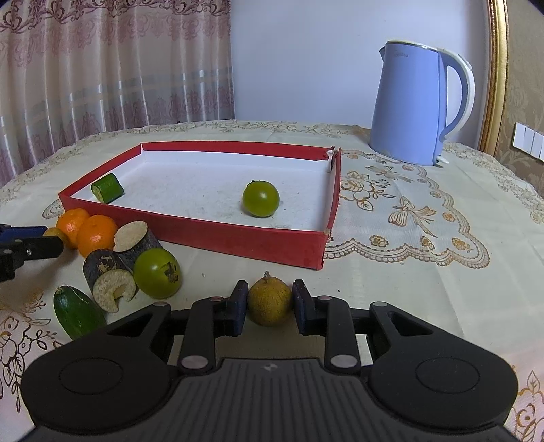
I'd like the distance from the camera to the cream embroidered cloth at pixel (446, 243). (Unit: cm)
The depth of the cream embroidered cloth at pixel (446, 243) is 21 centimetres.
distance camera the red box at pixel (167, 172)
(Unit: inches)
Looking through the camera, the red box at pixel (167, 172) is about 14 inches away.
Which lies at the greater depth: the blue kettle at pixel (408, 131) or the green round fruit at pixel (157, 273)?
Depth comparison of the blue kettle at pixel (408, 131) and the green round fruit at pixel (157, 273): the farther is the blue kettle.
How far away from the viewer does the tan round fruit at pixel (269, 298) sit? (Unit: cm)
From the lens, the tan round fruit at pixel (269, 298) is about 13 centimetres away.
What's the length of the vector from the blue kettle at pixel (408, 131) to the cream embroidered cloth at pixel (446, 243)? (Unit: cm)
In the real scene, the blue kettle at pixel (408, 131) and the cream embroidered cloth at pixel (446, 243) are separated by 26 centimetres, point to point.
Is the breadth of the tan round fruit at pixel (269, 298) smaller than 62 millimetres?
yes
